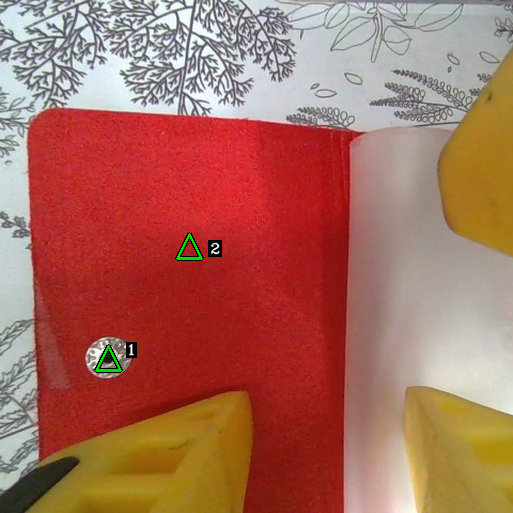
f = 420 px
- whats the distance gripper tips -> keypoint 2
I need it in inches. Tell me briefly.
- It measures 1.9 inches.
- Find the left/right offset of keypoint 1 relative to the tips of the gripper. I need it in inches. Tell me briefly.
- About 1.9 inches to the left, I think.
